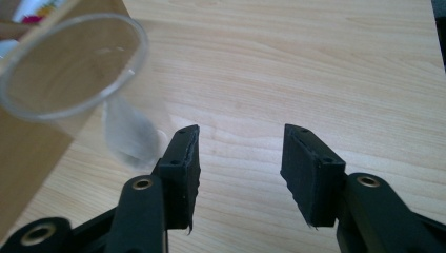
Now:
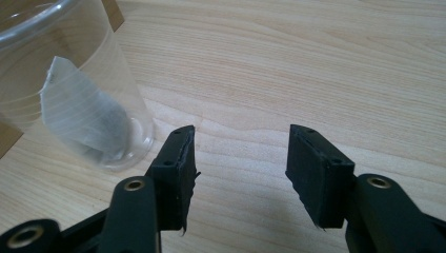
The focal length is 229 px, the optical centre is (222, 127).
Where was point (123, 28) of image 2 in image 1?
[142, 49]
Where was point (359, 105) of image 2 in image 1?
[343, 114]
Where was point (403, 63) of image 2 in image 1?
[381, 77]
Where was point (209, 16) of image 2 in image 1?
[216, 36]
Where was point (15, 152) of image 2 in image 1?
[65, 160]
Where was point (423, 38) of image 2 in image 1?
[398, 53]
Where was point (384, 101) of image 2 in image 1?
[364, 110]
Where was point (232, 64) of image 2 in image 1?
[238, 81]
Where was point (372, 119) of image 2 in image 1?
[354, 126]
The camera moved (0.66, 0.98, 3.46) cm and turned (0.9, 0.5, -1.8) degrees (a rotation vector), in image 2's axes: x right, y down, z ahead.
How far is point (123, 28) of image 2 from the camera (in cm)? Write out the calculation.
In image 1: (142, 49)
Lens distortion: small
Without the rotation = (142, 49) rotated by (-0.9, -0.5, 1.8) degrees = (143, 50)
Disparity in y = 50 - 28 = 22 px
Pixels from centre = 50 - 127 = -77 px
Depth = (focal length * move down - pixels from centre * move ahead) / disparity = (229 * 0.98 - (-77) * 3.46) / 22 = (224.42 - (-266.42)) / 22 = 490.84 / 22 = 22.3 cm
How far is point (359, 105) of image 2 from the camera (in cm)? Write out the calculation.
In image 1: (343, 114)
Lens distortion: small
Without the rotation = (343, 114) rotated by (-0.9, -0.5, 1.8) degrees = (341, 121)
Disparity in x = 341 - 359 = -18 px
Pixels from centre = 341 - 222 = 119 px
Depth = (focal length * move right - pixels from centre * move ahead) / disparity = (229 * 0.66 - 119 * 3.46) / (-18) = (151.14 - 411.74) / (-18) = -260.6 / (-18) = 14.5 cm
